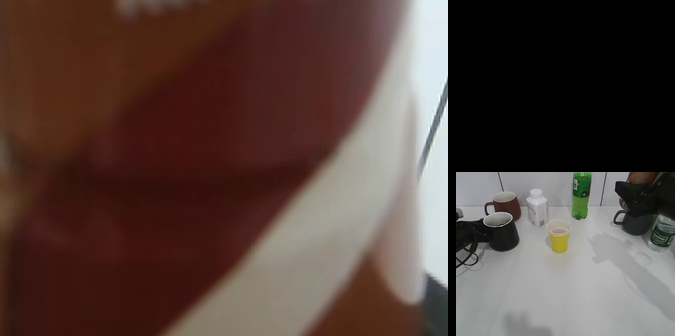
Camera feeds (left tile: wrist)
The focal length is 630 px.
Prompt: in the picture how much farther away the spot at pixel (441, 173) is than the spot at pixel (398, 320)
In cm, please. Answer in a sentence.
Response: The offset in depth of the spot at pixel (441, 173) relative to the spot at pixel (398, 320) is 34.4 cm.

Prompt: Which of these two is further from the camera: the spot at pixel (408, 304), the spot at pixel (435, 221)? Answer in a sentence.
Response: Of the spot at pixel (408, 304) and the spot at pixel (435, 221), the one with the larger depth is the spot at pixel (435, 221).

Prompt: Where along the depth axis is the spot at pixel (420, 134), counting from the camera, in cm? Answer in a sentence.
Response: From where the picture was taken, the spot at pixel (420, 134) is about 42.5 cm away.

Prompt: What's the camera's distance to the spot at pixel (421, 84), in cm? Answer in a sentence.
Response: The distance between the lens and the spot at pixel (421, 84) is 40.8 cm.

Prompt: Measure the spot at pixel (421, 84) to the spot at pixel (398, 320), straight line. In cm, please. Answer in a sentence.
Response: The estimated distance from the spot at pixel (398, 320) to the spot at pixel (421, 84) is 34.6 cm.

